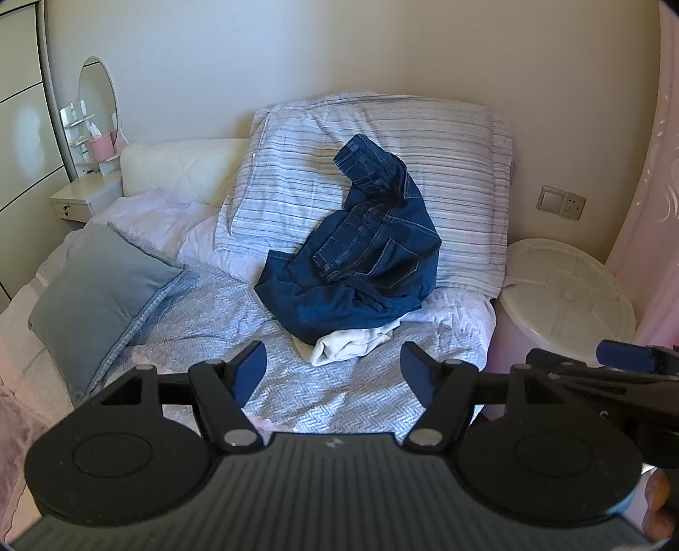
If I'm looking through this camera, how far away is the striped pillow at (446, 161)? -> about 27.1 inches
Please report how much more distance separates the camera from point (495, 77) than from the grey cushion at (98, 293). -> about 4.9 inches
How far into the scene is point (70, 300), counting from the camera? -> about 21.6 inches
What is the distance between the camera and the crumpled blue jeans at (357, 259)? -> about 27.4 inches
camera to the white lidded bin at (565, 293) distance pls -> about 28.4 inches
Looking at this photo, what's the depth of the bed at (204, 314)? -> about 26.7 inches
